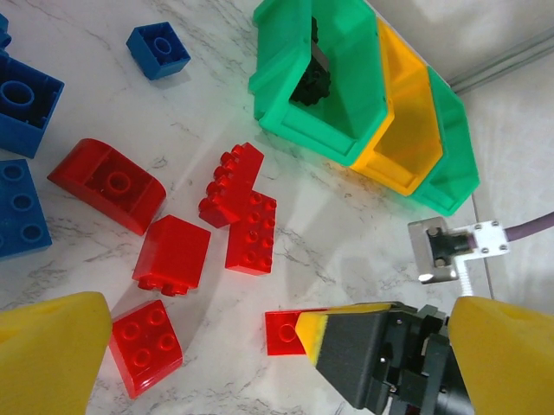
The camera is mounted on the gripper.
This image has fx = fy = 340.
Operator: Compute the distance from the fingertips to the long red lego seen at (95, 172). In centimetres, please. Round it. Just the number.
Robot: 15
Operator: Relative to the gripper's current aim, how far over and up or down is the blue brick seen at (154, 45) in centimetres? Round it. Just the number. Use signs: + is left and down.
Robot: (+9, -5)
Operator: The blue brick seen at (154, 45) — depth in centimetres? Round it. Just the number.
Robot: 24
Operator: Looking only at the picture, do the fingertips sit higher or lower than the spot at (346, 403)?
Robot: higher
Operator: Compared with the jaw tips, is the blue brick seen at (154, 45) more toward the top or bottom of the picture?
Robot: top
